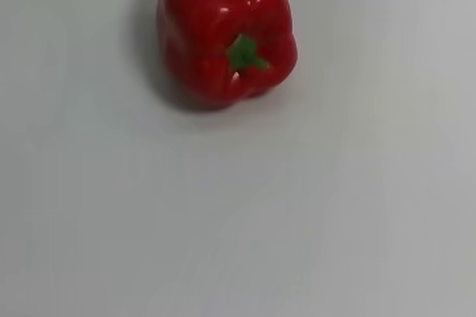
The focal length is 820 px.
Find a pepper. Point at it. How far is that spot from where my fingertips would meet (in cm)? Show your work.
Where the fingertips would meet: at (227, 258), depth ≈ 12.0 cm
Pepper: at (226, 26), depth ≈ 42.0 cm
Ahead = object depth − fingertip depth = 42.0 − 12.0 = 30.0 cm
Right of the fingertips ≈ 1.1 cm
Down from the fingertips ≈ -4.2 cm
Total distance = √(ahead² + right² + down²) = √(30.0² + 1.1² + (-4.2)²) = 30.3 cm
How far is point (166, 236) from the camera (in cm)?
40.9
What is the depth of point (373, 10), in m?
0.50
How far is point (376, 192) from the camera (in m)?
0.42
